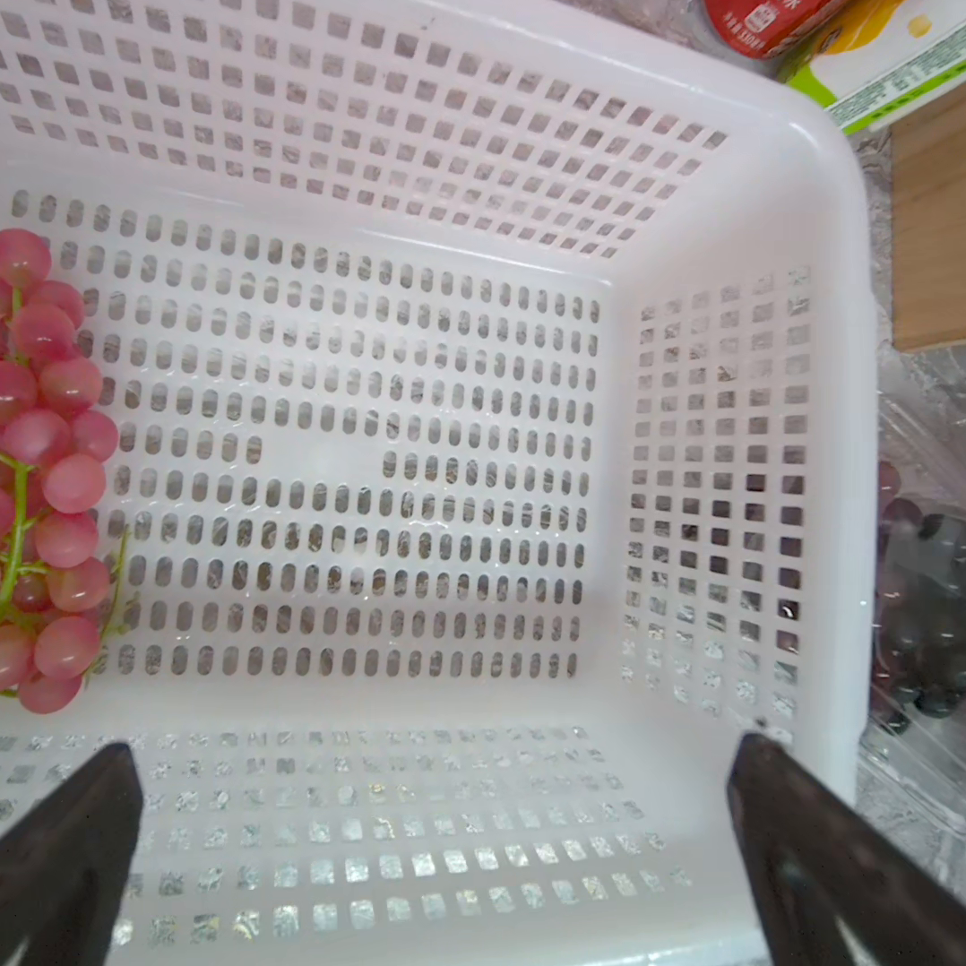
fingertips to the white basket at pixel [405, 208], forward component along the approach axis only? 20.2cm
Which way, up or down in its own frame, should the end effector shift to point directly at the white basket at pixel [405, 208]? up
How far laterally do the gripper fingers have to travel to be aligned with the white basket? left by 1.3cm
